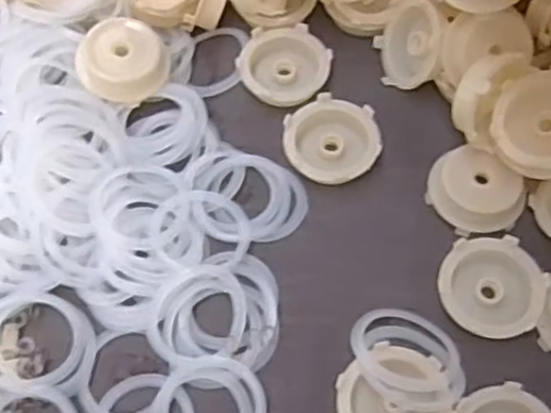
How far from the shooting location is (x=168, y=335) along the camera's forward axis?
0.380m

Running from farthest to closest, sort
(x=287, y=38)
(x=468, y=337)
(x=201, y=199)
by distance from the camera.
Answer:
(x=287, y=38) > (x=201, y=199) > (x=468, y=337)

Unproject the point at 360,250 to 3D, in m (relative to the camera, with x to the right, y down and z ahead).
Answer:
(0.047, 0.025, 0.405)

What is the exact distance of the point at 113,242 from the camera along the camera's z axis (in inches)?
15.38

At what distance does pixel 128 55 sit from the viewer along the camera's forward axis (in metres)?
0.436

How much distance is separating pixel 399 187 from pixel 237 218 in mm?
95

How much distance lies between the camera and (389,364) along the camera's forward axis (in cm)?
35.5

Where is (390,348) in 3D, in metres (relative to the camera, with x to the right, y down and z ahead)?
(0.057, 0.070, 0.359)

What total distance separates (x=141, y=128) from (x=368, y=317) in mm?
180

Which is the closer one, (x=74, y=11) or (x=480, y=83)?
(x=480, y=83)

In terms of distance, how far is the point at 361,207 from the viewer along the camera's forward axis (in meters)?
0.416

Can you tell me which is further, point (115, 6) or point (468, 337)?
point (115, 6)

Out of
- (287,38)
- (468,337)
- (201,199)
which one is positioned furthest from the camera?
(287,38)

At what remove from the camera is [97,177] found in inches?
15.83

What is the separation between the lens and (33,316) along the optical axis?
39.8 cm

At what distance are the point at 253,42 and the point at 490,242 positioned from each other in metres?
0.190

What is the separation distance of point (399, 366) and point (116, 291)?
0.152 meters

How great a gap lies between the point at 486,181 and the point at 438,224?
36 millimetres

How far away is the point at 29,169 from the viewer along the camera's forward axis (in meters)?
0.390

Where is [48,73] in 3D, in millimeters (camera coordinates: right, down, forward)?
(-139, -82, 455)

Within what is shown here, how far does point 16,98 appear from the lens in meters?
0.419

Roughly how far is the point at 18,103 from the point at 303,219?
0.173 m
